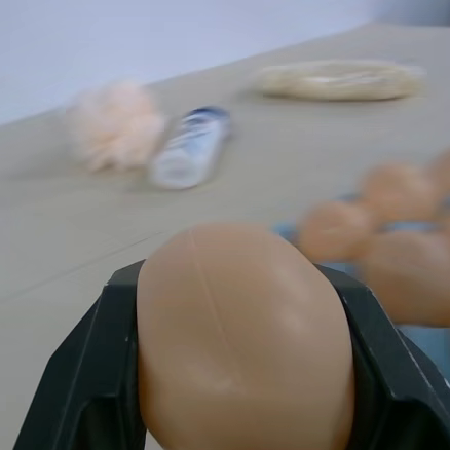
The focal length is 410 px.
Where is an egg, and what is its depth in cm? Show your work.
Pixel: (246, 375)
Opposite edges: (139, 361), (352, 356)
Size in the image = √((352 − 139)² + (361 − 356)²) = 213 px
True size ≈ 3.3 cm
Distance from the camera = focal length × true size / size in the image = 410 × 3.3 / 213 = 6.4 cm
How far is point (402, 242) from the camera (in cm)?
16.3
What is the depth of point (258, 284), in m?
0.064
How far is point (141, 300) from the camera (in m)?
0.069
